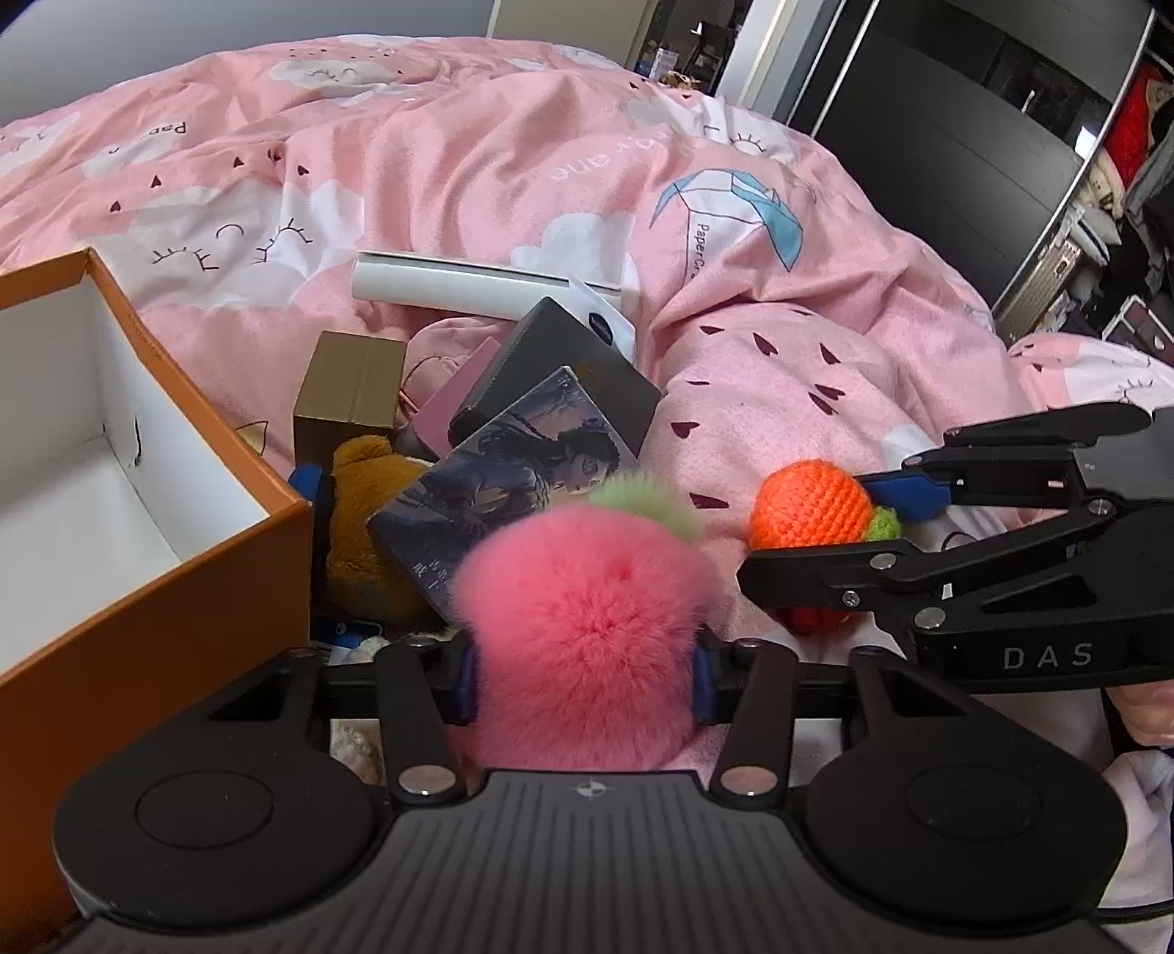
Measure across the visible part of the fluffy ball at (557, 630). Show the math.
Physical span ≈ 5.3 cm
Edge pixels: (473, 640), (711, 614)
Span in the image = √((711 - 473)² + (640 - 614)²) = 239 px
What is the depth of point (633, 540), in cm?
12.3
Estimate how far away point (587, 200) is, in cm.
33.7
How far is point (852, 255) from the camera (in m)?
0.331
